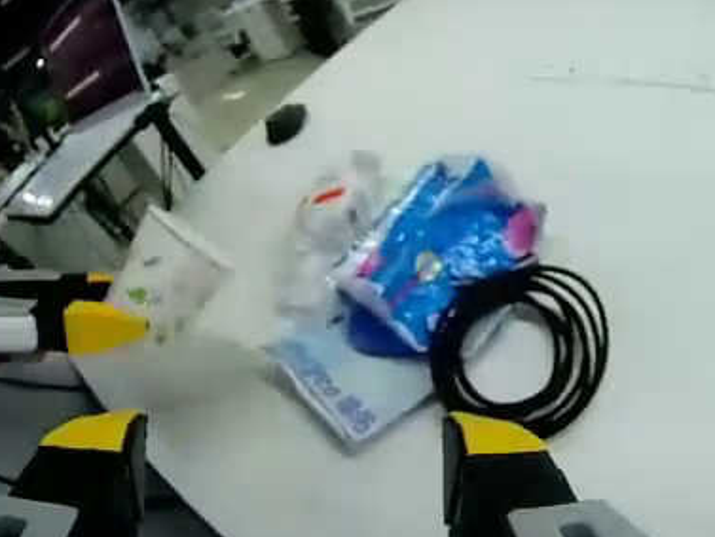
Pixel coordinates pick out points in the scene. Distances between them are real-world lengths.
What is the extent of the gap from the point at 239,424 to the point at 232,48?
15.639 feet

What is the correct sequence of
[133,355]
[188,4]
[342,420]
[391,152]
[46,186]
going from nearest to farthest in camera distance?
[342,420] < [133,355] < [391,152] < [46,186] < [188,4]

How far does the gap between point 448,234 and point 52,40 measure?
2.656ft

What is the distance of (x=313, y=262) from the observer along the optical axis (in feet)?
1.173

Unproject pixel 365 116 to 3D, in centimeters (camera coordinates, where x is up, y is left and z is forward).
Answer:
(21.1, -1.5, 53.4)

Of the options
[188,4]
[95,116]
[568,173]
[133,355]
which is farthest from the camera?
[188,4]

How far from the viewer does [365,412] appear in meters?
0.238

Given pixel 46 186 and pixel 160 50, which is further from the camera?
pixel 160 50

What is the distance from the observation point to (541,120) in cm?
39.0

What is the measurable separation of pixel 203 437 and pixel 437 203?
0.247 metres

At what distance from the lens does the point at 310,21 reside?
2.960m

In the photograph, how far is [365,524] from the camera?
0.199 meters

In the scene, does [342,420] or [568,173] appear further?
[568,173]

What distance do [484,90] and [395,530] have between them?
1.608 feet

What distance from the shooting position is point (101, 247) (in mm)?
1511

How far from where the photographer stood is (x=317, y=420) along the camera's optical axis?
258 millimetres

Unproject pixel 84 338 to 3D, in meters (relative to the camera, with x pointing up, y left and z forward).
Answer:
(-0.043, 0.148, 0.182)

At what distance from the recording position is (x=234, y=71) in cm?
409.7

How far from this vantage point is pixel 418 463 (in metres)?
0.216

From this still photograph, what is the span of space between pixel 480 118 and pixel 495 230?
0.692 feet

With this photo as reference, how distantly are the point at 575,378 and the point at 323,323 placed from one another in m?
0.183

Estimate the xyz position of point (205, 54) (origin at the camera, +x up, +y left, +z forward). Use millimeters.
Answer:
(2682, 1823, 4223)

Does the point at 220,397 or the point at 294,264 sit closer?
the point at 220,397
